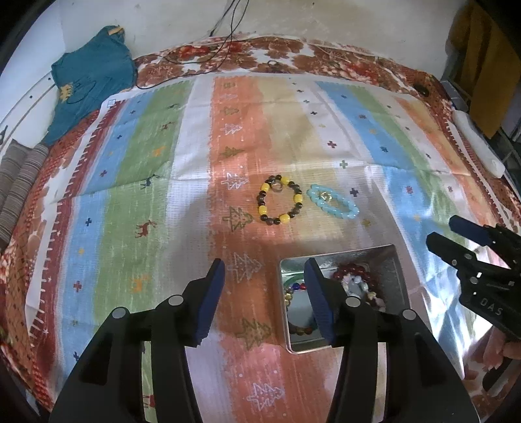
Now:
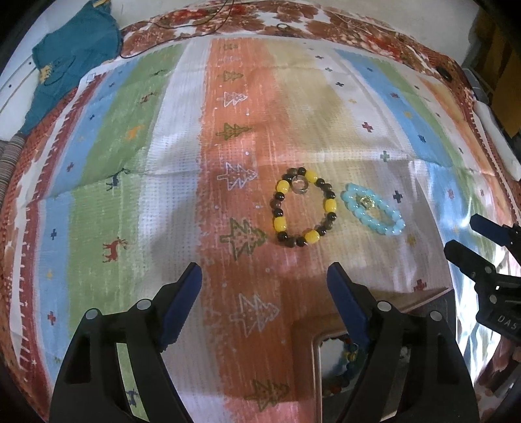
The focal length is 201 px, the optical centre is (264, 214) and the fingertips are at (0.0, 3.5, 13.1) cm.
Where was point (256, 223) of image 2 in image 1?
[247, 210]
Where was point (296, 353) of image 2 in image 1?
[274, 299]
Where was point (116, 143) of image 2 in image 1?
[144, 157]
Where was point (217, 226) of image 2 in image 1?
[220, 211]
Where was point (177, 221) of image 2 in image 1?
[193, 208]
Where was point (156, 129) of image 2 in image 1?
[176, 149]
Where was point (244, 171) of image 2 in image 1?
[239, 178]
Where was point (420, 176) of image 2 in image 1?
[376, 177]
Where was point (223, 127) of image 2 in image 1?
[224, 149]
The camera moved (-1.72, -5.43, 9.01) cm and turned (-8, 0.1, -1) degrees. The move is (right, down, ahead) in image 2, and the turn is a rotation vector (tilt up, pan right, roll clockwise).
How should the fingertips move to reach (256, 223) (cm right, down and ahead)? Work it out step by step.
Match in image 1: (247, 210)
Lens distortion: small
With the camera's turn undone = (247, 210) rotated by (8, -0.1, 1) degrees = (247, 181)
Shift in y = 181 - 223 = -42 px
Pixels from centre = 181 - 214 = -33 px
Depth = (focal length * move down - pixels from centre * move ahead) / shift = (201 * (-5.43) - (-33) * 9.01) / (-42) = (-1091.43 - (-297.33)) / (-42) = -794.1 / (-42) = 18.9 cm
Right of the camera = (x - centre x) * depth / focal length = (256 - 264) * 18.9 / 201 = -0.8 cm
Down from the camera = (y - centre y) * depth / focal length = (223 - 214) * 18.9 / 201 = 0.8 cm
Offset = (right, down, depth) - fingertips = (-0.8, 0.8, 18.9) - (0.0, 3.5, 13.1) = (-0.8, -2.7, 5.8) cm
If I closed now, would that point be between the fingertips? no
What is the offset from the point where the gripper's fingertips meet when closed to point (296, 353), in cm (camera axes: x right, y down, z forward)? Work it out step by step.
Match in image 1: (274, 299)
Lens distortion: too large to triangulate
Depth ≈ 13.6 cm
Right of the camera ≈ 2.7 cm
Down from the camera ≈ 11.5 cm
Offset = (right, down, depth) - fingertips = (2.7, 11.5, 13.6) - (0.0, 3.5, 13.1) = (2.7, 8.0, 0.5) cm
If I closed now, would that point be between the fingertips? no
